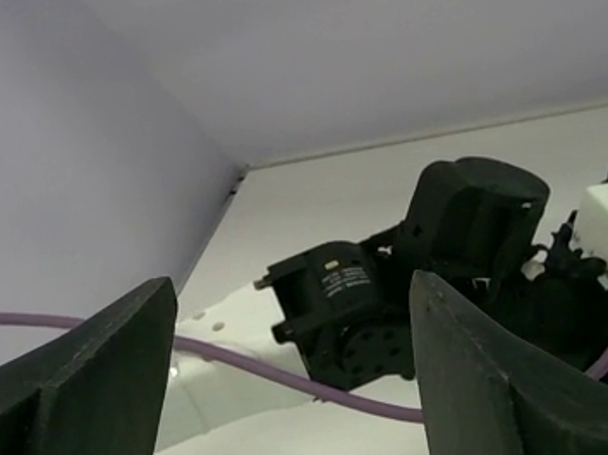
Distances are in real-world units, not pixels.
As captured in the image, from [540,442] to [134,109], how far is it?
985 millimetres

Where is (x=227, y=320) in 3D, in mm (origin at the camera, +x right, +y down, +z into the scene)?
(-42, 51, 378)

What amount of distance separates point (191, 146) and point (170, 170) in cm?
5.5

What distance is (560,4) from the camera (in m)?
0.65

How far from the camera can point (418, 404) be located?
59.7 cm

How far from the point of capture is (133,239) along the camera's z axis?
989 millimetres

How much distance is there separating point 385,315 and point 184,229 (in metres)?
0.73

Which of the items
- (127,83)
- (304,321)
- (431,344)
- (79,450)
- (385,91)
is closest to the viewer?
(79,450)

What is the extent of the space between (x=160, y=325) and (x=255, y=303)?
0.25 m

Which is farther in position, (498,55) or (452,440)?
(498,55)

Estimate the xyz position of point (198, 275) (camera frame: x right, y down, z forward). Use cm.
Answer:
(-14.7, 6.6, 95.5)

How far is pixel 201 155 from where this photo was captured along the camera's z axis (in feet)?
3.53

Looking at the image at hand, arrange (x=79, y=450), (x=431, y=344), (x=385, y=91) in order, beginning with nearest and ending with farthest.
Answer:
1. (x=79, y=450)
2. (x=431, y=344)
3. (x=385, y=91)

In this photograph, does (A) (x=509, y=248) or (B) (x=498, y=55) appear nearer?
(A) (x=509, y=248)

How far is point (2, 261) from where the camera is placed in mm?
859

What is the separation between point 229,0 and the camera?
2.736ft

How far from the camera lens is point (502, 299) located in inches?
15.03

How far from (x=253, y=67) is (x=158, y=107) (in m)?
0.18

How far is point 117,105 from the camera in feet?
3.19

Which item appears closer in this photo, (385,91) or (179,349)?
(179,349)

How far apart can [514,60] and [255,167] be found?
0.47 meters

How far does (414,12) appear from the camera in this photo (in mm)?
735

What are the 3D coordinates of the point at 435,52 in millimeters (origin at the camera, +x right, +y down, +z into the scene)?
(151, -201, 769)
